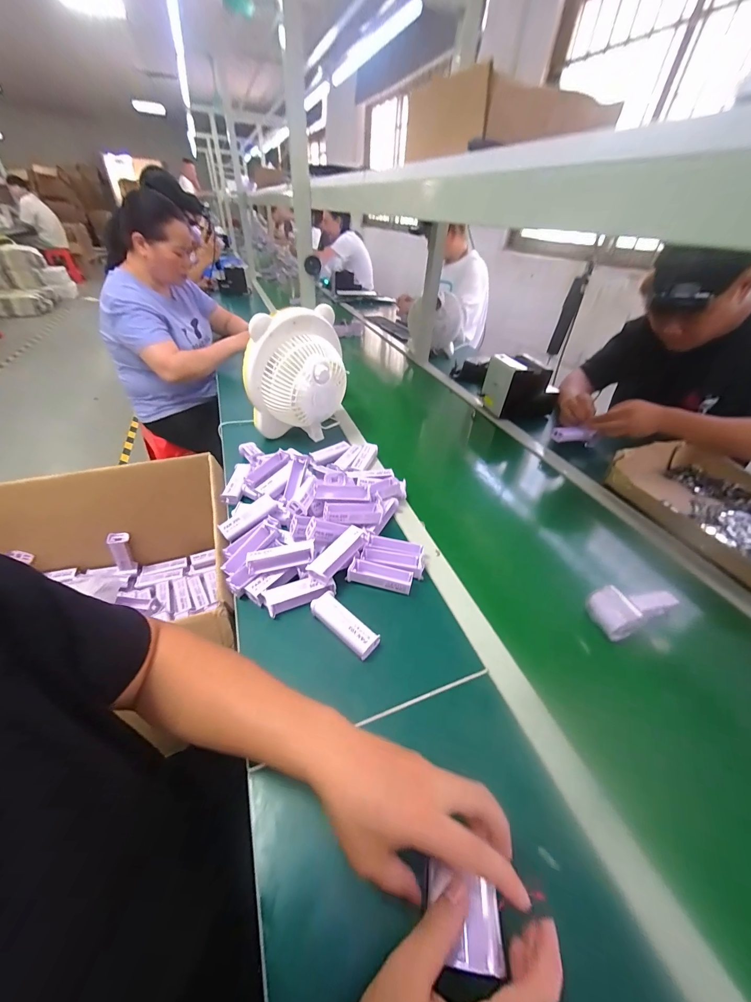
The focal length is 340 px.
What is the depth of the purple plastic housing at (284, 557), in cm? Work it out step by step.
Edge pixels: (246, 564), (314, 551)
Physical span: about 10.4 cm
Span in pixels = sqrt((314 - 246)^2 + (564 - 551)^2) = 69 px
Depth = focal length * physical span / span in pixels = 340 * 10.4 / 69 = 51.2 cm
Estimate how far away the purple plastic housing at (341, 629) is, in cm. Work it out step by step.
Edge pixels: (316, 598), (373, 651)
Physical span: about 10.8 cm
Span in pixels = sqrt((373 - 316)^2 + (651 - 598)^2) = 78 px
Depth = focal length * physical span / span in pixels = 340 * 10.8 / 78 = 47.1 cm
